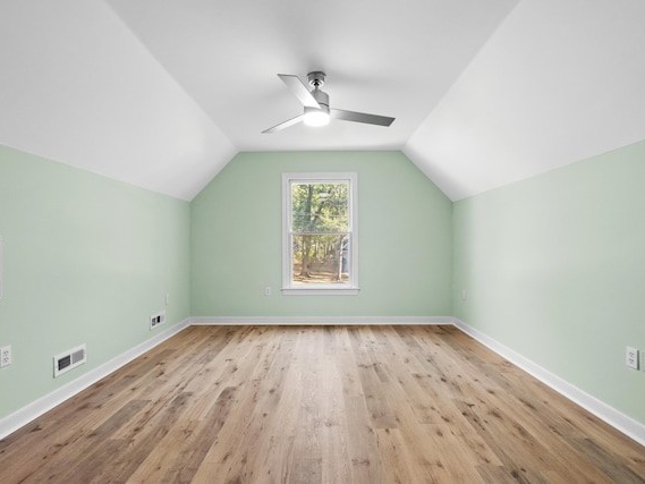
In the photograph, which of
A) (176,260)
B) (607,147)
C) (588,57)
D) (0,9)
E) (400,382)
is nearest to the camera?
(0,9)

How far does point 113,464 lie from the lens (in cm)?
186

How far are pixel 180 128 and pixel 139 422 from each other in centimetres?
253

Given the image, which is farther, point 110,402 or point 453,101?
point 453,101

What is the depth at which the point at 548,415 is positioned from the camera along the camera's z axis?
2.37 m

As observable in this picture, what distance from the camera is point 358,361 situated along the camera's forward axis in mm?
3486

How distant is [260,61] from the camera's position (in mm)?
2546

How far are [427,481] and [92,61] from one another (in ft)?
9.66

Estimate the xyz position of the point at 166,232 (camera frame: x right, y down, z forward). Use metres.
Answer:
(-1.92, -0.11, 4.35)

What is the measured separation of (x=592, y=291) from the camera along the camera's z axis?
2.45 meters

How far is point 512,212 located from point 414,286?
1889mm

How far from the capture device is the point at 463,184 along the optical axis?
4356 millimetres

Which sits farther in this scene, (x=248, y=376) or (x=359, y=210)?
(x=359, y=210)

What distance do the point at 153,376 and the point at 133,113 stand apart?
219cm

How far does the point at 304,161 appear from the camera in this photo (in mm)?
5040

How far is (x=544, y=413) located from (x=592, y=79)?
211cm

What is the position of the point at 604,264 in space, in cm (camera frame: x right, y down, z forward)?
(186, 15, 233)

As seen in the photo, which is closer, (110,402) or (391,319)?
(110,402)

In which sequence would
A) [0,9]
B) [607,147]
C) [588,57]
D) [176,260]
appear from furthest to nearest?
[176,260] → [607,147] → [588,57] → [0,9]

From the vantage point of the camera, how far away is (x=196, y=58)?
251cm

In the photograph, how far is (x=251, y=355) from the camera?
12.0ft

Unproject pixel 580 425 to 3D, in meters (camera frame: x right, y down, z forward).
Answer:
(1.62, 1.15, 2.23)

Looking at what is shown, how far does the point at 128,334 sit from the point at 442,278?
155 inches
